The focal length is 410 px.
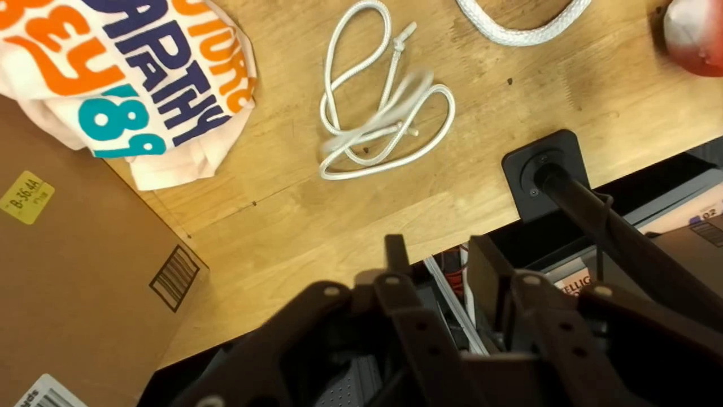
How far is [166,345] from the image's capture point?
36.9cm

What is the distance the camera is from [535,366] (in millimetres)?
93

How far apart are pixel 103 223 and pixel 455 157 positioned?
0.342 metres

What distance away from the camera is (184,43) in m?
0.322

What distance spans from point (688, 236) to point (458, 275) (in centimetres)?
81.0

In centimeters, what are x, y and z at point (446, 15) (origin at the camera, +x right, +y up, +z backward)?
(7.5, 17.1, -37.3)

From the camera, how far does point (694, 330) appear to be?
0.336 ft

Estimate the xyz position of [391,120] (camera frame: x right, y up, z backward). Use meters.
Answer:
(0.028, 0.085, -0.413)

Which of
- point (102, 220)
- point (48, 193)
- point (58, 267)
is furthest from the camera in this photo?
point (102, 220)

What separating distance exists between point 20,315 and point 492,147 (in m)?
0.413

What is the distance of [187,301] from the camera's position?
421 millimetres

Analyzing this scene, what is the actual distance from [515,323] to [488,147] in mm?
332

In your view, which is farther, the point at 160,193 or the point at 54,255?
the point at 160,193

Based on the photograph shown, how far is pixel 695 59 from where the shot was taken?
347 millimetres

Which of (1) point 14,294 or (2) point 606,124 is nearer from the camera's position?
(1) point 14,294

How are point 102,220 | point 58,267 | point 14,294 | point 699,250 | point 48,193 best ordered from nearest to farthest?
point 14,294
point 58,267
point 48,193
point 102,220
point 699,250

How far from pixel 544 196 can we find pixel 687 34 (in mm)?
179

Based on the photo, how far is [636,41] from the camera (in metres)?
0.386

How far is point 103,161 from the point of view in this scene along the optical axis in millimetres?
412

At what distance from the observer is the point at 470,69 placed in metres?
0.394

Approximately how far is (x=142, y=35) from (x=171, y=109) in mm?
55

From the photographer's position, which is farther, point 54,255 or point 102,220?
point 102,220

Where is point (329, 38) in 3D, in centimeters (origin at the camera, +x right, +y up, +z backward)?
(-3.1, 15.4, -37.9)
